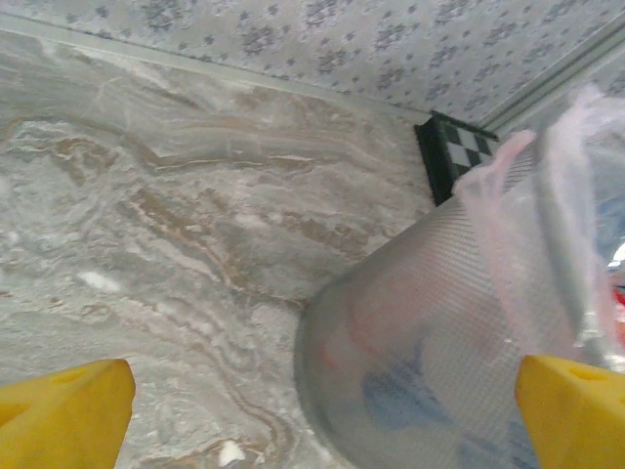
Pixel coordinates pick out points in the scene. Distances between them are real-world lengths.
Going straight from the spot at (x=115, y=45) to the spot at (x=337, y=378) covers 415 millimeters.
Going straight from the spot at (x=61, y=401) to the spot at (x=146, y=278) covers 285 millimeters.
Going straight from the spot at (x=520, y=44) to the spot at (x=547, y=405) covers 693 millimeters.
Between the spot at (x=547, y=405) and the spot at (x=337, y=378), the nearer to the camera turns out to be the spot at (x=547, y=405).
